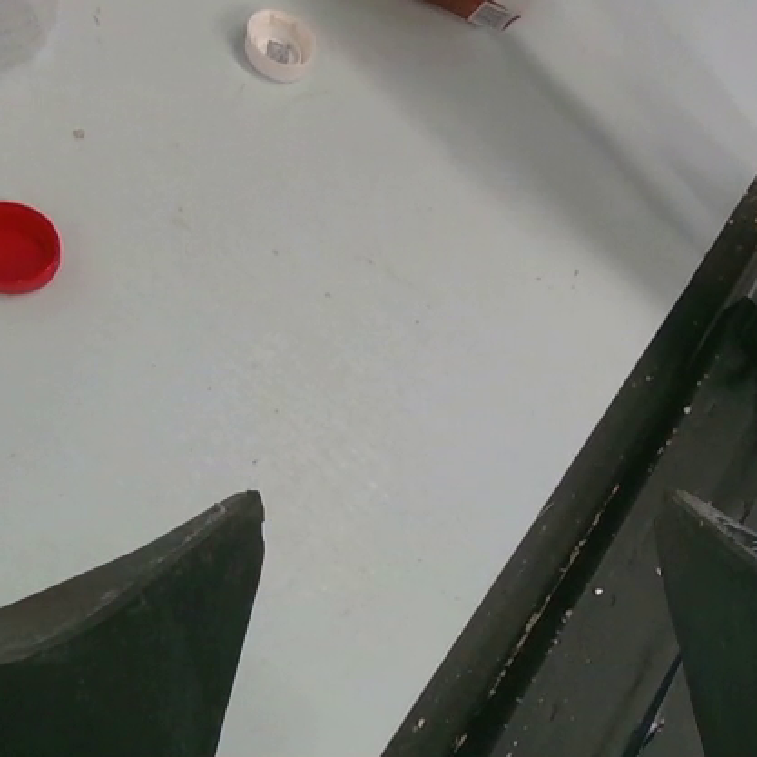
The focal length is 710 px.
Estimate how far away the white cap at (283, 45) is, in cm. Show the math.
Actual size ≈ 3.1 cm
Edge pixels: (245, 42), (314, 49)
Apparent size = √((314 − 245)² + (49 − 42)²) = 69 px
Distance from the camera = focal length × actual size / apparent size = 710 × 3.1 / 69 = 31.9 cm
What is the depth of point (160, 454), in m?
0.259
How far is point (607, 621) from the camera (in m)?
0.321
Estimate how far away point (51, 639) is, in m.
0.076
